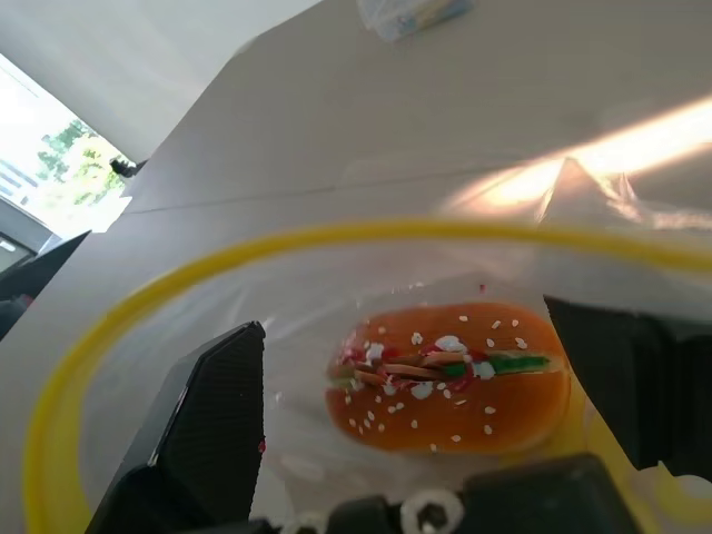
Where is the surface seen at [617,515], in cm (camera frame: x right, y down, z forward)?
(2.7, 2.5, 4.4)

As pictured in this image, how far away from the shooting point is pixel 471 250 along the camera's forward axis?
0.193 m

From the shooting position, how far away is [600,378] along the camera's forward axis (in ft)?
0.276

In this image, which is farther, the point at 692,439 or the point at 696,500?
the point at 696,500

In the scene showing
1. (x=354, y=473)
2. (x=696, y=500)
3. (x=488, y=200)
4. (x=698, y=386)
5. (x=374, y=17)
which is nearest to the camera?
(x=698, y=386)

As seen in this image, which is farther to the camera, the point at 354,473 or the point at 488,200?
the point at 488,200

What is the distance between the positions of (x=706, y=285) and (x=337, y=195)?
0.210 meters

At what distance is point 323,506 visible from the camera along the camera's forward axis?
166 millimetres

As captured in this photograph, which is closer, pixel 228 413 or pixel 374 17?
pixel 228 413

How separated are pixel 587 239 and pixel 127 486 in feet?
0.564

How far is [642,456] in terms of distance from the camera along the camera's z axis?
0.076m

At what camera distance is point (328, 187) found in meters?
0.313

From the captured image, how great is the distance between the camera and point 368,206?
10.80 inches

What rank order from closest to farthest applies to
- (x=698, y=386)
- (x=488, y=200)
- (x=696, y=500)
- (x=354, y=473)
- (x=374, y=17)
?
(x=698, y=386)
(x=696, y=500)
(x=354, y=473)
(x=488, y=200)
(x=374, y=17)

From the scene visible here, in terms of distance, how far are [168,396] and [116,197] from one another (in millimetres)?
597

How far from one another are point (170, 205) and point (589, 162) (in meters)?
0.397

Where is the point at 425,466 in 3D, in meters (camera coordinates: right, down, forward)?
(0.025, 0.067, 0.144)

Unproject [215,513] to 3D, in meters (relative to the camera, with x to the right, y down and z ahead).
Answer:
(-0.022, 0.040, 0.070)

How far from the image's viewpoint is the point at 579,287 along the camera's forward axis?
0.163m

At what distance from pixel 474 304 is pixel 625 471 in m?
0.061

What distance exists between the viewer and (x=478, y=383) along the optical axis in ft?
0.428

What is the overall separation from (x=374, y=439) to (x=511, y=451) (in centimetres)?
4.3

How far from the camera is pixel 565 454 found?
0.123 meters
